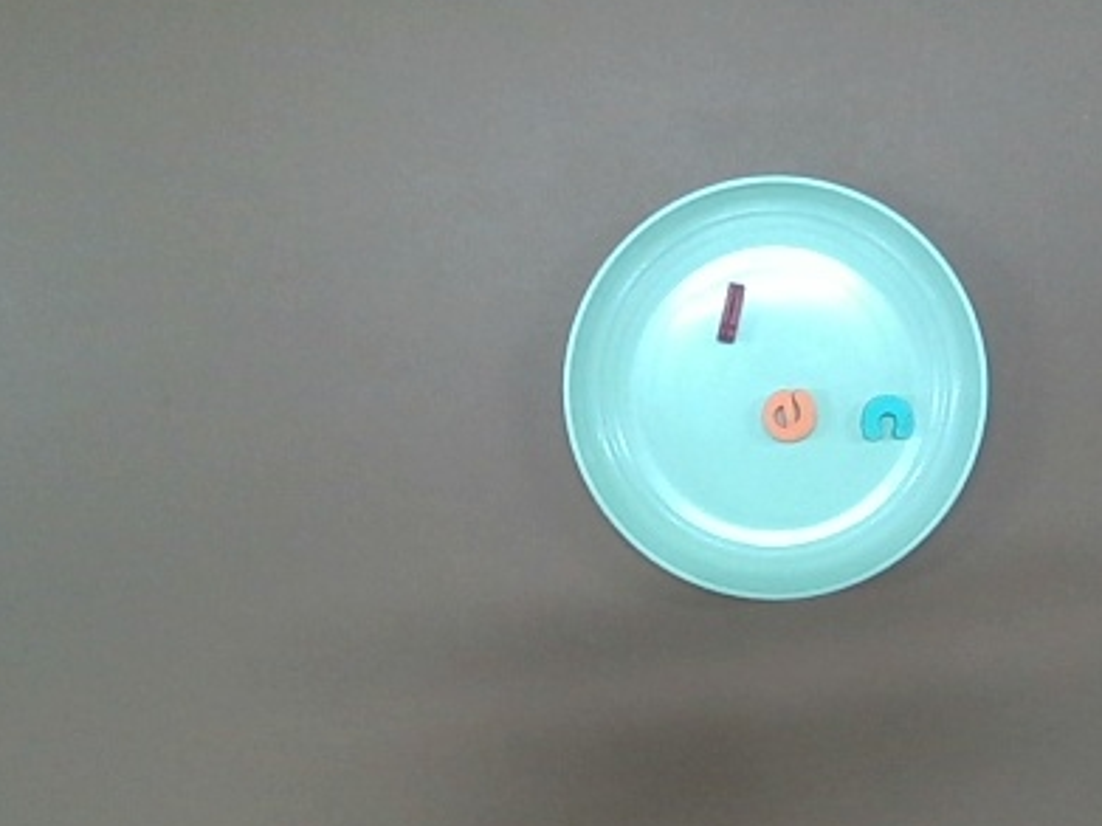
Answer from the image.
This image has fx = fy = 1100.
Q: For a two-finger grasp, how wide is the green plate?
A: Approx. 19.5 cm.
